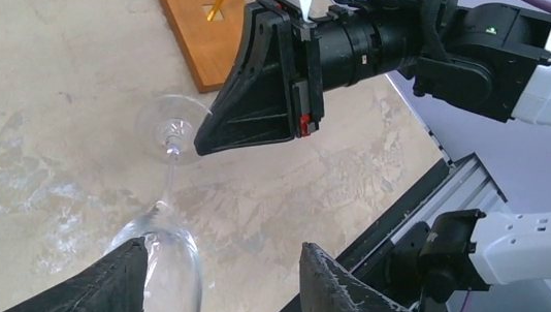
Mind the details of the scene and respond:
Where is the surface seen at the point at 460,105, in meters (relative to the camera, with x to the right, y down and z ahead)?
(0.138, -0.037, 0.344)

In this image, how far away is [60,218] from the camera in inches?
16.81

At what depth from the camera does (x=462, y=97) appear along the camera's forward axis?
33.7cm

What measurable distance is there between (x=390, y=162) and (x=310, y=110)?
14.44 inches

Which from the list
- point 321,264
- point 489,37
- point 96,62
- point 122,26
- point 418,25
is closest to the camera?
point 321,264

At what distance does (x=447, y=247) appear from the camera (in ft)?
1.60

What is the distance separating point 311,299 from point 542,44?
30.8cm

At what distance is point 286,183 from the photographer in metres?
0.58

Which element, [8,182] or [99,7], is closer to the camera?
[8,182]

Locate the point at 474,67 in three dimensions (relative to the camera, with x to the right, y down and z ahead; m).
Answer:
(0.139, -0.061, 0.322)

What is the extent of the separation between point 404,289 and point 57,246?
0.41 meters

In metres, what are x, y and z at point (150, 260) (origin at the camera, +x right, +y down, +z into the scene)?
(-0.132, 0.110, 0.451)

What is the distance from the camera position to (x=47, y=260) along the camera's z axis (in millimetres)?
407

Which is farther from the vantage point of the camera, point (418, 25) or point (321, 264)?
point (418, 25)

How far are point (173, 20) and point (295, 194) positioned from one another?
27.5 cm

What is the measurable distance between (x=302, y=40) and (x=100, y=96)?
288 mm

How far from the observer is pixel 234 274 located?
1.618 feet

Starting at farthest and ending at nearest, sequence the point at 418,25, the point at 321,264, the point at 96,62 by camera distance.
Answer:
1. the point at 96,62
2. the point at 418,25
3. the point at 321,264

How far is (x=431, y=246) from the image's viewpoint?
506 mm

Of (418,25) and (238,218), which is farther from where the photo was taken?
(238,218)

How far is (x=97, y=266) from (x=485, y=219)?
475 mm

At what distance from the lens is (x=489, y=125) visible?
29.22 inches

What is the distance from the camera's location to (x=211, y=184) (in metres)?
0.52
